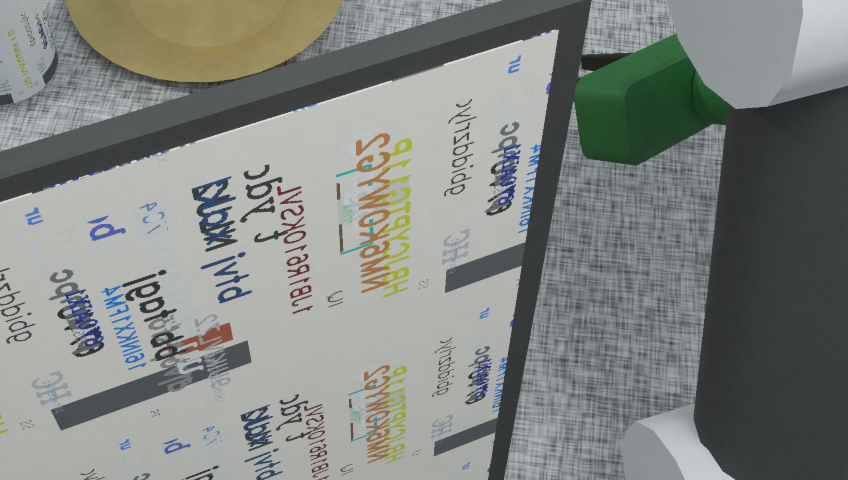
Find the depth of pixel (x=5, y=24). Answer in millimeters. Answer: Around 819 mm.
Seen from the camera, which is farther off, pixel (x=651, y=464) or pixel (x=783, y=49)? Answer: Pixel (x=651, y=464) is more distant.
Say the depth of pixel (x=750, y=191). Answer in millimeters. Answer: About 451 mm from the camera.
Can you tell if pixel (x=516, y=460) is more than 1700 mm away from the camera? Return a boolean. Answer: false
